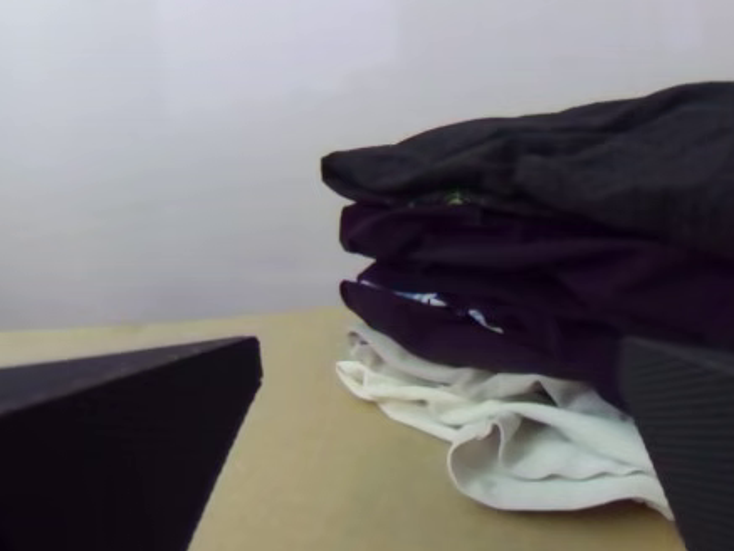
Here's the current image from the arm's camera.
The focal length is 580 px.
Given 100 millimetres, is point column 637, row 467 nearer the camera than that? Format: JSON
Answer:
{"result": false}
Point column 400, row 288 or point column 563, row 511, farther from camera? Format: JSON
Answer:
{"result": "point column 400, row 288"}
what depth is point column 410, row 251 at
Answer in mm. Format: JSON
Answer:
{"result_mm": 337}
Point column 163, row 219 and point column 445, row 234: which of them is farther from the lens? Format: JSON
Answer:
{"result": "point column 163, row 219"}
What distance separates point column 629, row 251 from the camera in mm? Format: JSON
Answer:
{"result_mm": 219}
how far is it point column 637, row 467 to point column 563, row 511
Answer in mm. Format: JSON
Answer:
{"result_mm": 48}
